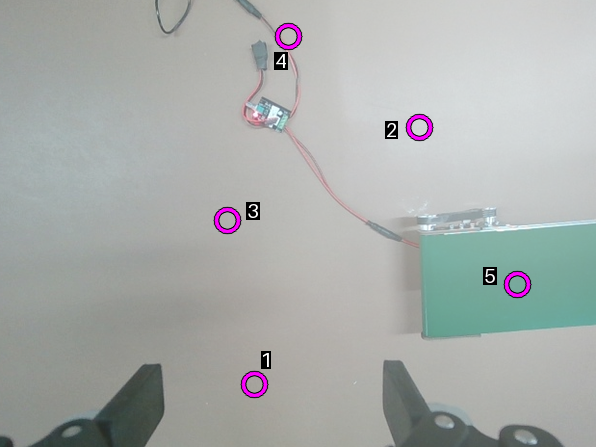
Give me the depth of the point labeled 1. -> ~24.2 inches
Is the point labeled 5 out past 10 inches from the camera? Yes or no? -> yes
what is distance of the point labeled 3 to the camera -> ~22.8 inches
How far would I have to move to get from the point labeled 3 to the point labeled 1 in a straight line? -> ~11.0 inches
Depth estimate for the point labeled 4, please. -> ~21.4 inches
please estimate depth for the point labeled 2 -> ~21.9 inches
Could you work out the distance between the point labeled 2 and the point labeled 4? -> ~9.2 inches
